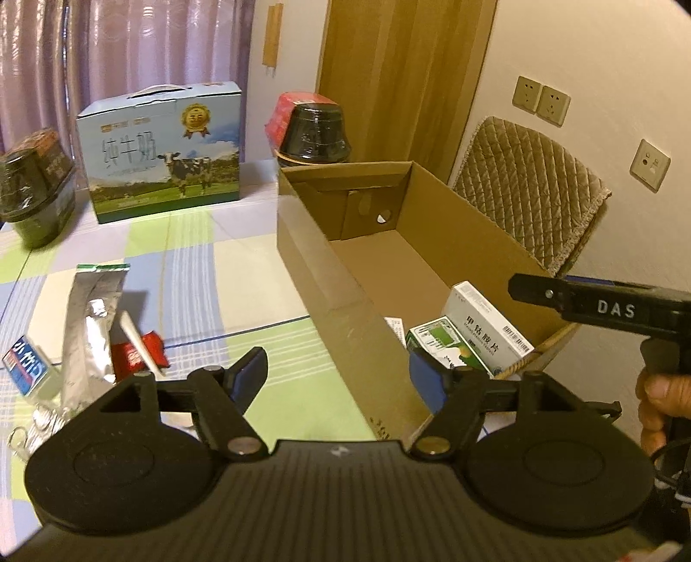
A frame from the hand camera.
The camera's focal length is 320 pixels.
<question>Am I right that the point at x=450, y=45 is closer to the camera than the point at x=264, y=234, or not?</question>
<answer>No</answer>
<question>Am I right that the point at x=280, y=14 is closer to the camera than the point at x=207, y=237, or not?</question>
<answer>No</answer>
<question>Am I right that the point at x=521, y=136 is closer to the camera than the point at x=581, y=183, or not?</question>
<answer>No</answer>
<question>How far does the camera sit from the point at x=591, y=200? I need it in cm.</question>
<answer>52.4 cm</answer>
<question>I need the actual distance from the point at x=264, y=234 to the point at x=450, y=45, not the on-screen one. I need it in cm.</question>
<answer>68.4 cm</answer>
